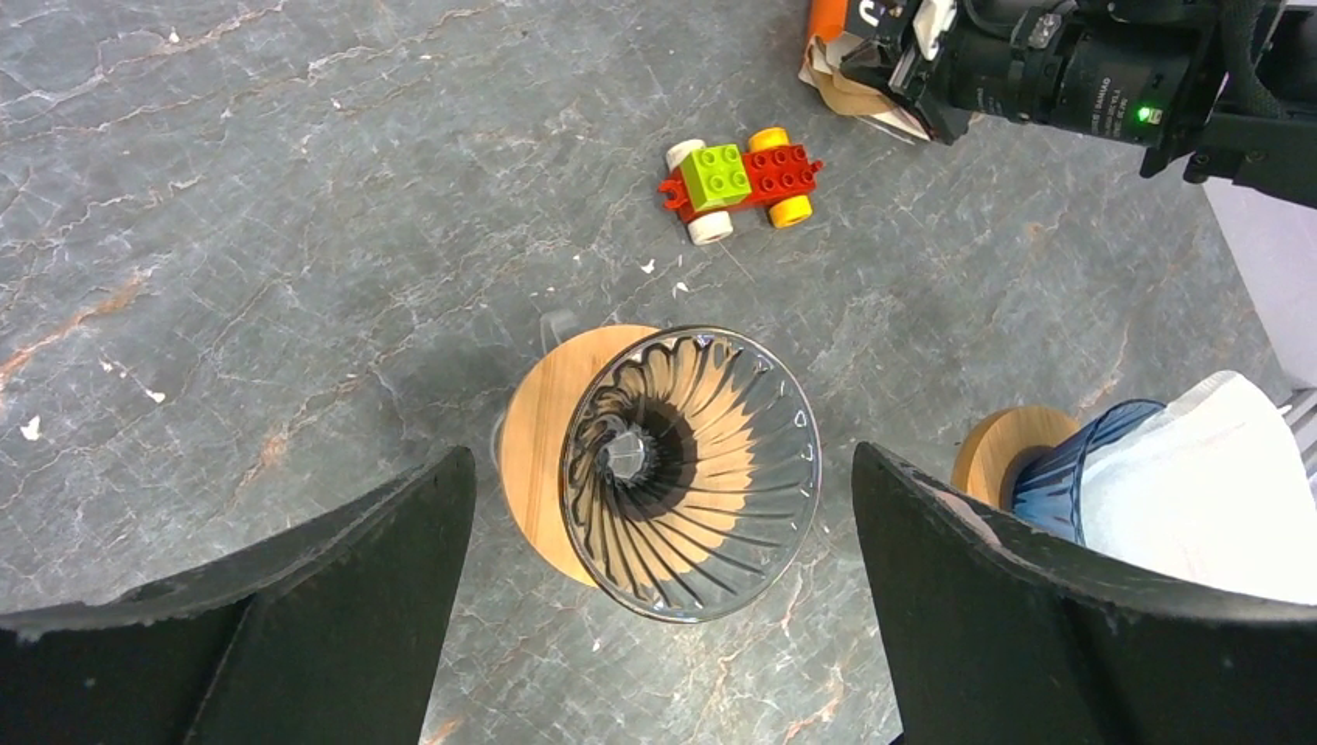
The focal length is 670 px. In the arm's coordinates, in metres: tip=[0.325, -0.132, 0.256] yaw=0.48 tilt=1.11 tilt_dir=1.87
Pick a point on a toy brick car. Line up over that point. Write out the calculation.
Toy brick car: pixel (724, 179)
Going straight down, the gripper lands at: (569, 477)
Gap right in the image ≈ 0.111 m
Gap up in the image ≈ 0.182 m
Image right, in the arm's axes = (cos(yaw), sin(yaw)) = (cos(0.48), sin(0.48)) = (0.887, 0.462)
Image up, in the arm's axes = (-sin(yaw), cos(yaw)) = (-0.462, 0.887)
Move = gap right * image right + gap up * image up = 0.111 * (0.887, 0.462) + 0.182 * (-0.462, 0.887) = (0.014, 0.213) m
Target = tip + move = (0.325, -0.132) + (0.014, 0.213) = (0.339, 0.081) m
Distance to move = sqrt(0.014^2 + 0.213^2) = 0.213 m
Lined up before moving (within 0.02 m)? 0.213 >= 0.02, so no
